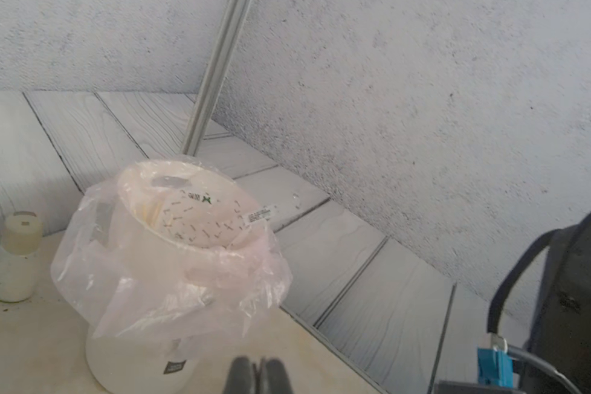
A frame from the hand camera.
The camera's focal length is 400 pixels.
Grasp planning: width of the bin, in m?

around 0.24 m

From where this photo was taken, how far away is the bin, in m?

around 0.48 m

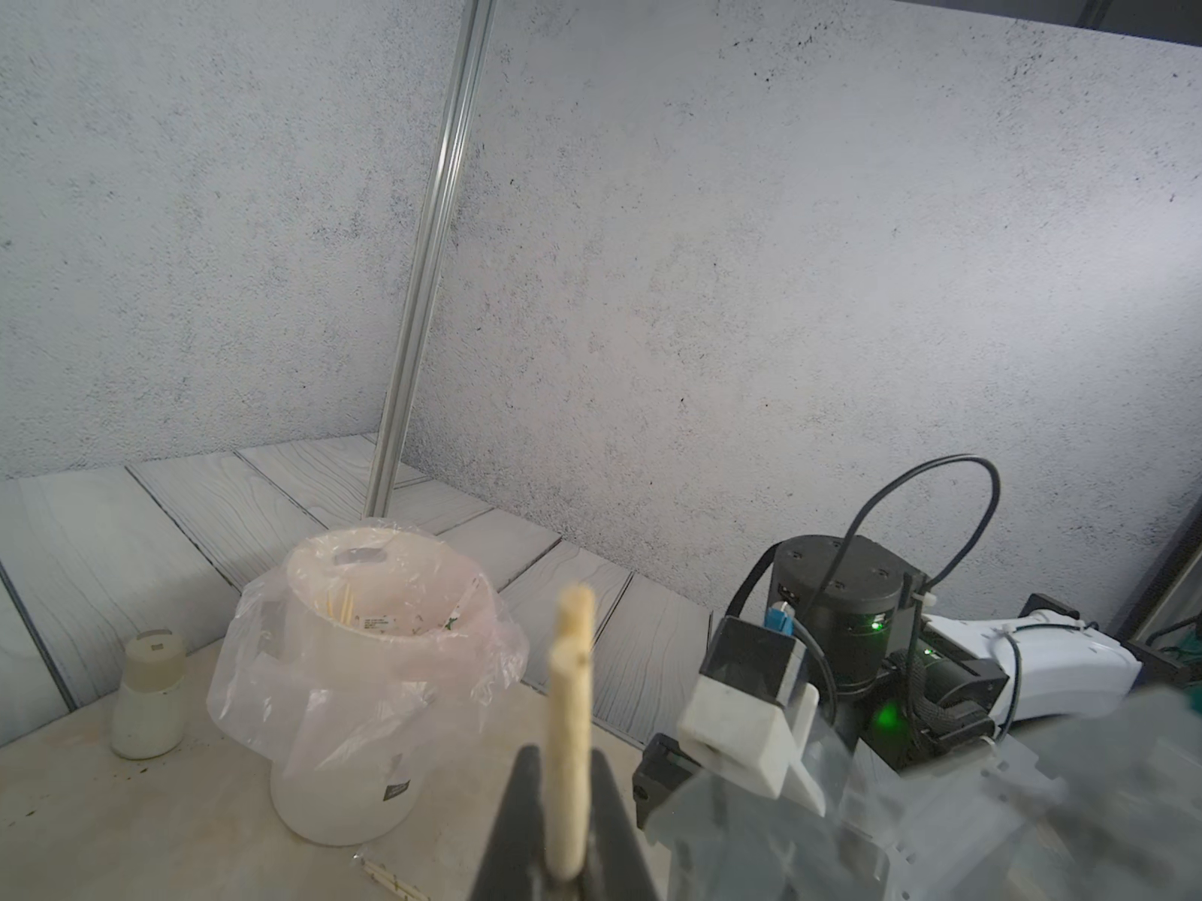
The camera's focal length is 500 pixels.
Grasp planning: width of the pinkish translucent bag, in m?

around 0.23 m

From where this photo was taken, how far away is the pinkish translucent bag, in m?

around 0.37 m

